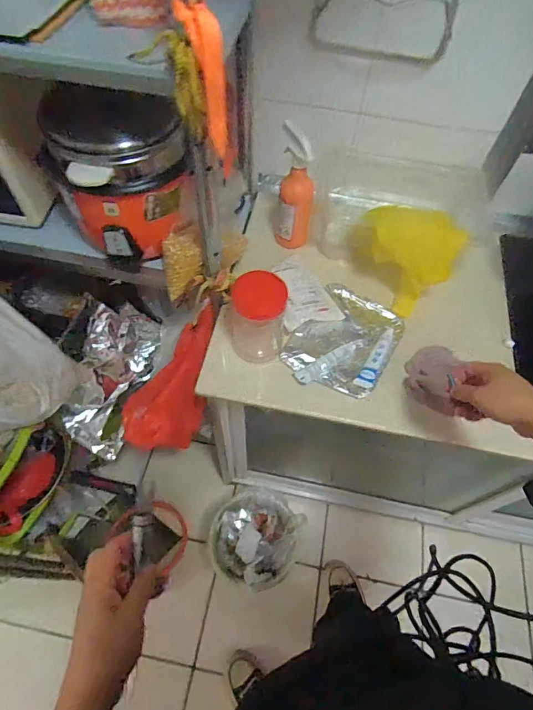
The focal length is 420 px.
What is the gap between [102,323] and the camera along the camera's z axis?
101.8 cm

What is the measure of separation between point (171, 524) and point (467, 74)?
1.34m

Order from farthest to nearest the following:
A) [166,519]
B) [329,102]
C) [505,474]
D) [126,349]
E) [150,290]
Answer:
[166,519] → [505,474] → [126,349] → [150,290] → [329,102]

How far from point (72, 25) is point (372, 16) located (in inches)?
18.03

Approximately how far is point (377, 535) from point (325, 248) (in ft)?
3.08

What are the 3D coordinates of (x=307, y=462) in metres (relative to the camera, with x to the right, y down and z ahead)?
(0.131, 0.346, 1.364)

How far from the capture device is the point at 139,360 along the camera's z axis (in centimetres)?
108.8

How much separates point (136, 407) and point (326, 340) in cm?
47.5

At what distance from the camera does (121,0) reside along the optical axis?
0.50 metres

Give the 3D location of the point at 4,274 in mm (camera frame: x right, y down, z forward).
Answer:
(-680, -210, 1099)

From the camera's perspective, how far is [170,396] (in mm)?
869

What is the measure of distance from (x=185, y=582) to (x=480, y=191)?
1217mm

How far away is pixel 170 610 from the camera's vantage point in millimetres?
1149

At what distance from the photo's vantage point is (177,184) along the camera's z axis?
69.7cm

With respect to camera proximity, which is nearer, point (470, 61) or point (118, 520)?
point (470, 61)

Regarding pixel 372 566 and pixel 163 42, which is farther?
pixel 372 566

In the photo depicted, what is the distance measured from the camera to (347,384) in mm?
727

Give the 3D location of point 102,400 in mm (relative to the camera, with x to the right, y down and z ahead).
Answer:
(-415, 115, 1073)

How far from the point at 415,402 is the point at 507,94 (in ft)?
1.84

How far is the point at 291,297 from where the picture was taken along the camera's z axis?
0.78m

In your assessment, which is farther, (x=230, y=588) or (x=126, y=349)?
(x=230, y=588)

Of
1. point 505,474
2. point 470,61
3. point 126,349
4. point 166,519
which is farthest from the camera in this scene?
point 166,519

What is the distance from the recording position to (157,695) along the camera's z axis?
3.485ft
